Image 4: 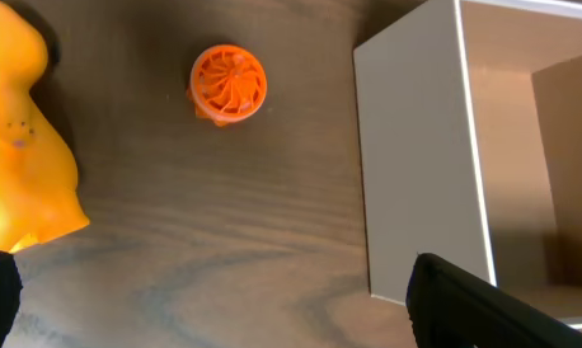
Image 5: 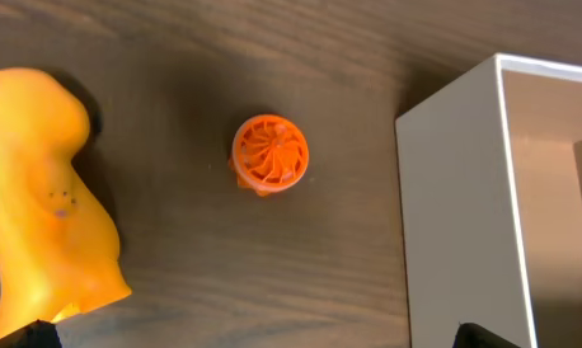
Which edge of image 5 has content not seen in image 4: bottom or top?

top

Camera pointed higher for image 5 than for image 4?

yes

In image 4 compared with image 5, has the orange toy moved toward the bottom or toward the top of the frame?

toward the top

